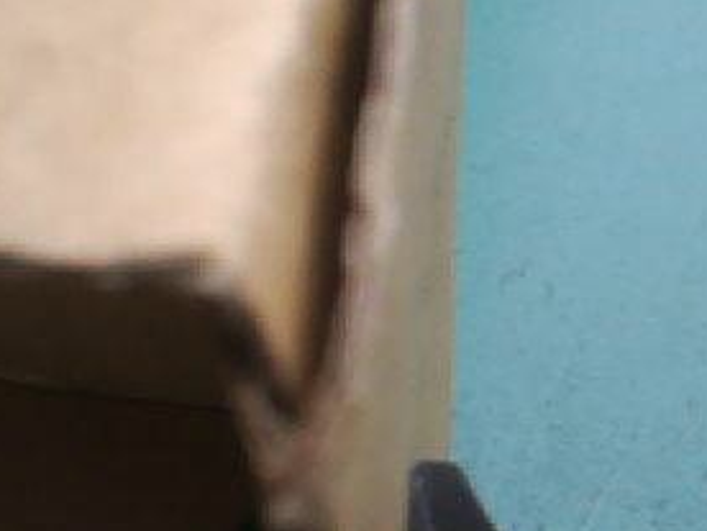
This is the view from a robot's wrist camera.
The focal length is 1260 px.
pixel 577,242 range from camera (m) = 0.32
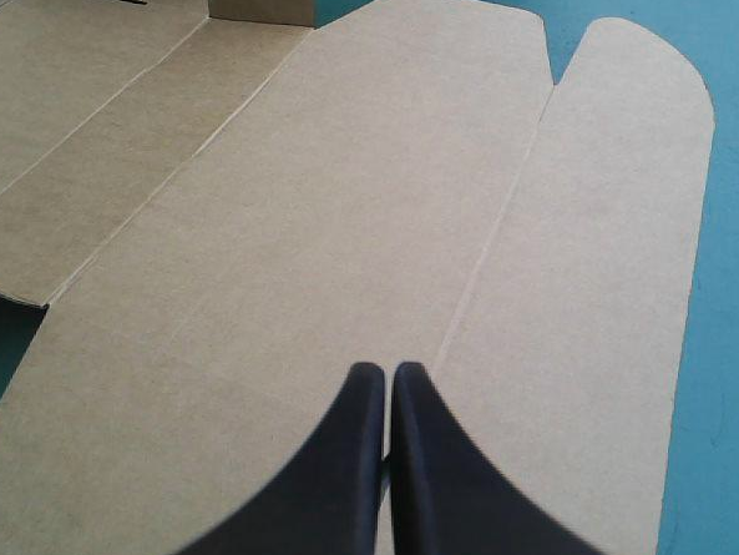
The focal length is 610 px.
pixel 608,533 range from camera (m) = 0.24
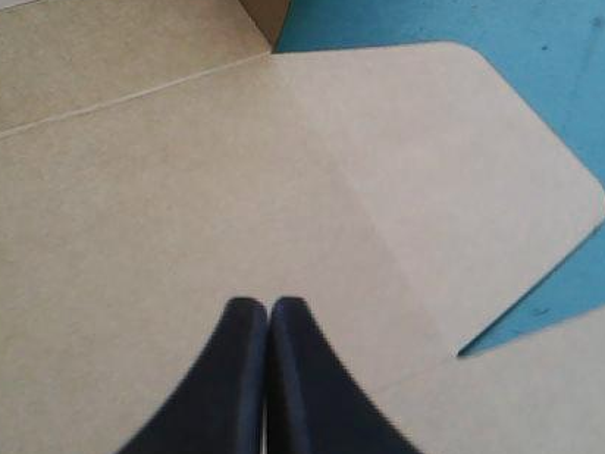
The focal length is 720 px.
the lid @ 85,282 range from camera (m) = 0.29
